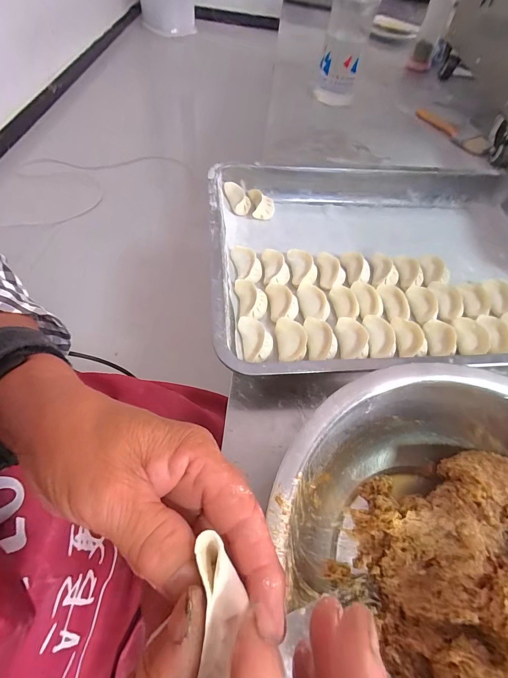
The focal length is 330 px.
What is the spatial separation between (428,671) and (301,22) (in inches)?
75.20

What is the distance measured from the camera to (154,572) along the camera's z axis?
118mm

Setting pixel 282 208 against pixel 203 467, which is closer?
pixel 203 467

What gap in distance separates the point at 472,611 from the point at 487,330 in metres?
0.280

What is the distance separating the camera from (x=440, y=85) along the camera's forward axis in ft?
2.939

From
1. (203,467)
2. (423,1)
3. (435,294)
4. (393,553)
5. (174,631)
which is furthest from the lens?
(423,1)

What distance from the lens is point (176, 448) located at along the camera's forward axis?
14.0 cm

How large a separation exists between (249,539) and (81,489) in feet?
0.216

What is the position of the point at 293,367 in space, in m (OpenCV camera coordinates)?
(0.035, 0.025, 0.297)

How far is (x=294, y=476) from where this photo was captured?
210 millimetres

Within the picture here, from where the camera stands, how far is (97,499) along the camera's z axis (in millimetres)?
119

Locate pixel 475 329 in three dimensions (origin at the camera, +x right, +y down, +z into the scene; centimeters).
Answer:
(24.9, -1.1, 37.3)

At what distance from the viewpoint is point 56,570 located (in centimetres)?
20.2

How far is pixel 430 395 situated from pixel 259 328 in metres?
0.167

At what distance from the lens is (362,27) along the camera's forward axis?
67.4 cm

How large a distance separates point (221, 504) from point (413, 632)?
0.197 meters

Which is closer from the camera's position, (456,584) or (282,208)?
(456,584)

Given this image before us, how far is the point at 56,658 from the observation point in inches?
7.76

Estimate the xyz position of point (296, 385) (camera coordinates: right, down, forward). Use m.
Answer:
(0.043, 0.047, 0.336)

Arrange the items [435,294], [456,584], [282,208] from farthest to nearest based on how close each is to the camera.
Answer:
[282,208] > [435,294] > [456,584]

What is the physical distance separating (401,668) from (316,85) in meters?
1.056

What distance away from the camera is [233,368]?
0.962ft

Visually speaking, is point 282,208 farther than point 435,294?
Yes
